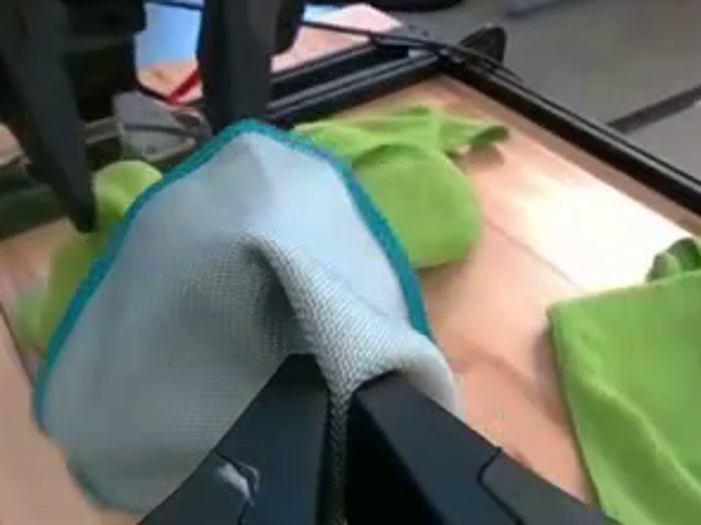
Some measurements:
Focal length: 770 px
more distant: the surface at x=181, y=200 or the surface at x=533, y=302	The surface at x=533, y=302.
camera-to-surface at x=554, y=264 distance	22.6 in.
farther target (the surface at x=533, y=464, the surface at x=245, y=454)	The surface at x=533, y=464.
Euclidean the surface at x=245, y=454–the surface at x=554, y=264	20.7 in.
